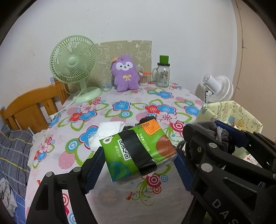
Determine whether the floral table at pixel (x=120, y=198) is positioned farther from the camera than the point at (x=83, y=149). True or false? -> false
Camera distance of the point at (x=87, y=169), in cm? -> Close to 7.0 cm.
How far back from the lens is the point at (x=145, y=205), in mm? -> It's 143 mm away.
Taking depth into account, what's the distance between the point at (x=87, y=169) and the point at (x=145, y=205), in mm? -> Roughly 143 mm.
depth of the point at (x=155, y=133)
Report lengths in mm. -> The camera is 118 mm from the point at (x=155, y=133).
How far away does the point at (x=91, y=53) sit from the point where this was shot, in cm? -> Approximately 34.0 cm.
